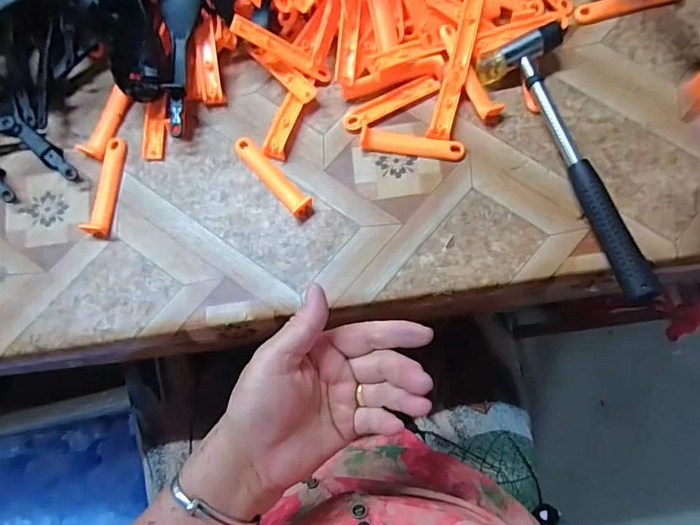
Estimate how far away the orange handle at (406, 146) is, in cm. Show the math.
Edges: (360, 138), (465, 151)
Real size parallel to the image plane ≈ 7.8 cm
Size in pixels = √((465 - 360)² + (151 - 138)²) = 106 px
Focal length ≈ 450 px
Distance = focal length × real size / size in pixels = 450 × 7.8 / 106 = 33.1 cm
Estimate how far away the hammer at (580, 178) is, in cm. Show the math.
Edges: (531, 31), (632, 301)
Real size parallel to the image plane ≈ 20.4 cm
Size in pixels = √((632 - 531)² + (301 - 31)²) = 288 px
Distance = focal length × real size / size in pixels = 450 × 20.4 / 288 = 31.9 cm
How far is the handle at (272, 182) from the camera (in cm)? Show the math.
Edges: (238, 139), (310, 215)
Real size parallel to the image plane ≈ 7.7 cm
Size in pixels = √((310 - 238)² + (215 - 139)²) = 105 px
Distance = focal length × real size / size in pixels = 450 × 7.7 / 105 = 33.0 cm
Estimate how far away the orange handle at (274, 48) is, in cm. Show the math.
Edges: (232, 21), (329, 77)
Real size parallel to the image plane ≈ 8.3 cm
Size in pixels = √((329 - 232)² + (77 - 21)²) = 112 px
Distance = focal length × real size / size in pixels = 450 × 8.3 / 112 = 33.3 cm
